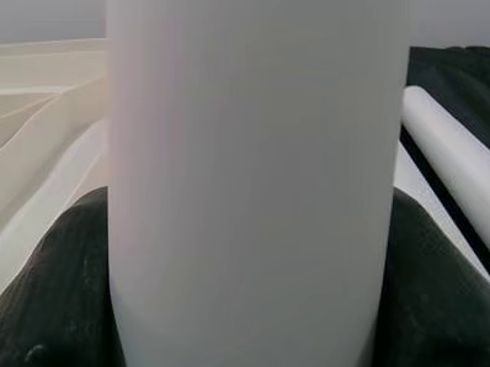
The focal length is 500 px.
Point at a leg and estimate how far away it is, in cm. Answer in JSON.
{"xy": [267, 107], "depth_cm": 5.4}
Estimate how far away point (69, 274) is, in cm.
6.1
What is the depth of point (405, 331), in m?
0.06
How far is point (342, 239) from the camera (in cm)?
5.7
